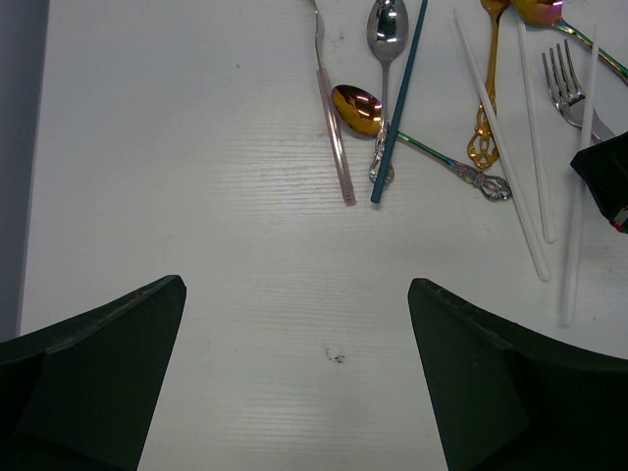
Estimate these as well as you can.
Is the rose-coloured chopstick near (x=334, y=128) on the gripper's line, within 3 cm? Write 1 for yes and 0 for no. 0
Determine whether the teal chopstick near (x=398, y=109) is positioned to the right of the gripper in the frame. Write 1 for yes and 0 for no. 1
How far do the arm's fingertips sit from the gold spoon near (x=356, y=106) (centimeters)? ~20.5 cm
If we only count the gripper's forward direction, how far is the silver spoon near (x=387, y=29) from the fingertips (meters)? ~0.252 m
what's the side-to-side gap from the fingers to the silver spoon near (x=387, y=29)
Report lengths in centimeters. 6.8 cm right
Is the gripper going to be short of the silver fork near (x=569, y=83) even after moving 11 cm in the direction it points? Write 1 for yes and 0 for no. 1
